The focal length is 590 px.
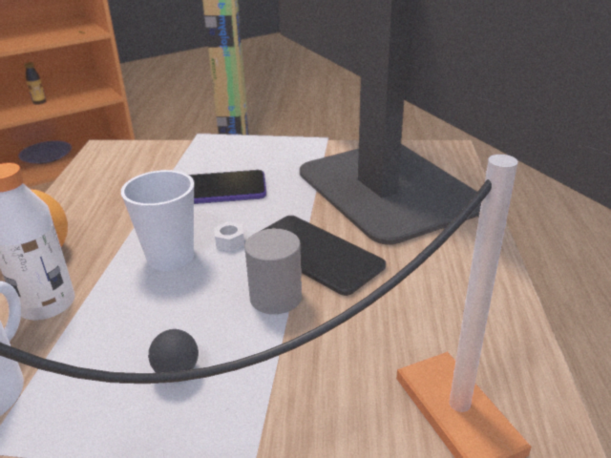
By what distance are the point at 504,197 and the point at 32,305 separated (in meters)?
0.445

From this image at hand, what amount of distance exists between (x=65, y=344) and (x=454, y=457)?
0.354 m

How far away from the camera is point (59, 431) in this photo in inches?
18.14

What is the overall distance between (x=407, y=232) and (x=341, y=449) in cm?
29.0

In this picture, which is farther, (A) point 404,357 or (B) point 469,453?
(A) point 404,357

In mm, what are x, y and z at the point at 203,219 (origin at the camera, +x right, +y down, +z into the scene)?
(-124, -11, 717)

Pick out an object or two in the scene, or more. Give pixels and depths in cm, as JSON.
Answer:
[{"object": "phone", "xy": [331, 257], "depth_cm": 63.2}, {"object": "cylinder", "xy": [274, 270], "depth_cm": 54.0}]

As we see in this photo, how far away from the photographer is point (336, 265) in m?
0.619

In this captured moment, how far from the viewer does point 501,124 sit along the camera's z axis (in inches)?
21.60

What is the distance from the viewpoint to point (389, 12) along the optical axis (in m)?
0.612

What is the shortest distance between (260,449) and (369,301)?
0.555ft

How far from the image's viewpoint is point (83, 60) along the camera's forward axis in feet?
7.424

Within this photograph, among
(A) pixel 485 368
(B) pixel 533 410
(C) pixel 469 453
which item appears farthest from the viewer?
(A) pixel 485 368

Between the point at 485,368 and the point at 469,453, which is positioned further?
the point at 485,368

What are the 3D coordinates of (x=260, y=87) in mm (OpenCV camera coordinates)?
(-221, -690, 2864)

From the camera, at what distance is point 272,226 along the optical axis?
68.5cm

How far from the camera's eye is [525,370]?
50.2 cm

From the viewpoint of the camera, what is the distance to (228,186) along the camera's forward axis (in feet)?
2.522
